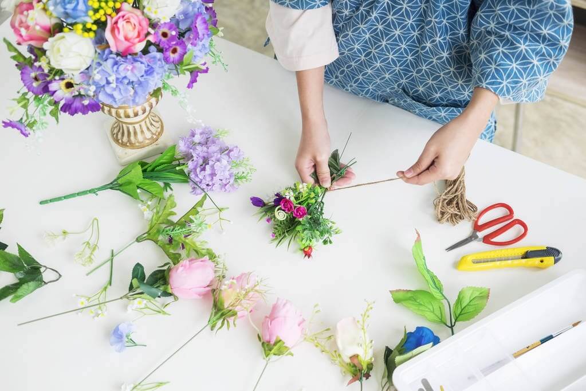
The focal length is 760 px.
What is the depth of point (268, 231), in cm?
121.6
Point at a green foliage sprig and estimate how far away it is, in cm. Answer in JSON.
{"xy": [142, 178], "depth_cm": 121.2}
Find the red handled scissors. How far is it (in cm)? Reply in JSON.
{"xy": [495, 231], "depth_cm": 120.1}
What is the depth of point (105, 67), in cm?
102.8
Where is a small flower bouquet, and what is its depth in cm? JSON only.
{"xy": [302, 211], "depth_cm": 117.4}
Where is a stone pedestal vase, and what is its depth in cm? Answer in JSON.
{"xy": [136, 131], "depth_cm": 124.8}
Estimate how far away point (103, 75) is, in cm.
103.2
